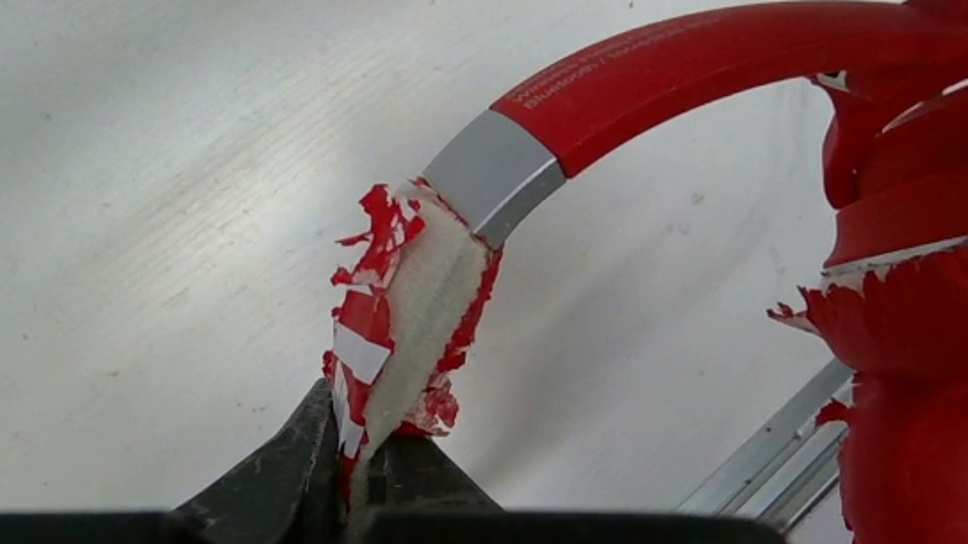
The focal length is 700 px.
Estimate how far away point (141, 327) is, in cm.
26.7
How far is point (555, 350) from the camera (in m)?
0.307
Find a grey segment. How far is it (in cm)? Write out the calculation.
Location: (494, 172)
Edges: (458, 211), (532, 136)
Apparent span = sqrt((532 - 458)**2 + (211 - 136)**2) = 105 px
Real span ~ 1.4 cm
Depth = focal length * real span / apparent span = 700 * 1.4 / 105 = 9.3 cm
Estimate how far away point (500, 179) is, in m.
0.093
